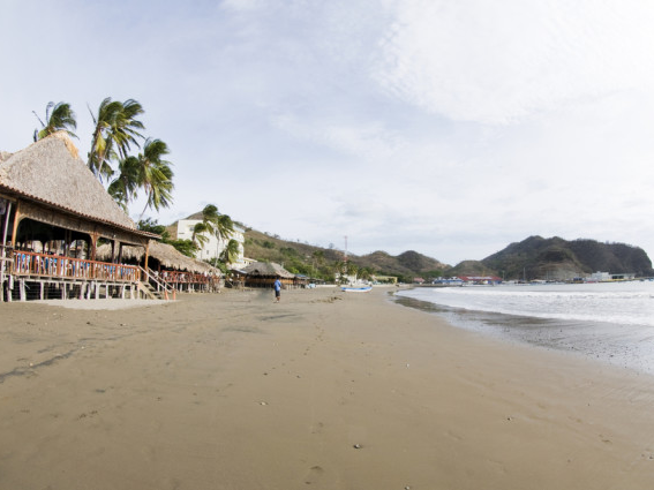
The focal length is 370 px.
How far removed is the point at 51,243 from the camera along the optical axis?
71.3 feet

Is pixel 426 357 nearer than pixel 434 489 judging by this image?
No

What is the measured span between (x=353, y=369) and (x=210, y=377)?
83.3 inches

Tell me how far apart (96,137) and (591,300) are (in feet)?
120

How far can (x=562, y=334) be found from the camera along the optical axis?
10437mm

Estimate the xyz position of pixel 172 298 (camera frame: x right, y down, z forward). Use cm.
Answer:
(-877, 304, 2112)

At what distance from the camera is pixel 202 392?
401 centimetres

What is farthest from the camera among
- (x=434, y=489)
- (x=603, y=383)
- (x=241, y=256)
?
(x=241, y=256)

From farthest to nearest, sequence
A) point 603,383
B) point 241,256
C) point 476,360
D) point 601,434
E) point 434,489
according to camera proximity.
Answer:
point 241,256 → point 476,360 → point 603,383 → point 601,434 → point 434,489

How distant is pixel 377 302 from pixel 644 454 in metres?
25.4

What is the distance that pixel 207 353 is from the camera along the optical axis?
19.3ft

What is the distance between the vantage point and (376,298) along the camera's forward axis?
38253 mm

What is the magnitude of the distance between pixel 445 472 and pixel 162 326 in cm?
731

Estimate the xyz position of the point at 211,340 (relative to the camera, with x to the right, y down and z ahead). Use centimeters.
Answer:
(-218, 182, 701)

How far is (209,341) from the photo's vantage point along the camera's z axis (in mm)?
6877

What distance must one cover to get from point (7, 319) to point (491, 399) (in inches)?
344

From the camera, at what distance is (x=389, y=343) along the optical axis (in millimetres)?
8472

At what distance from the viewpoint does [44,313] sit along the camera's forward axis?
29.5ft

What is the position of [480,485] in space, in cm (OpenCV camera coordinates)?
(107, 168, 253)

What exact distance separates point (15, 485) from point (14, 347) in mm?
3980

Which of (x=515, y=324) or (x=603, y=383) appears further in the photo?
(x=515, y=324)

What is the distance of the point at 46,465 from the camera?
2.43 m
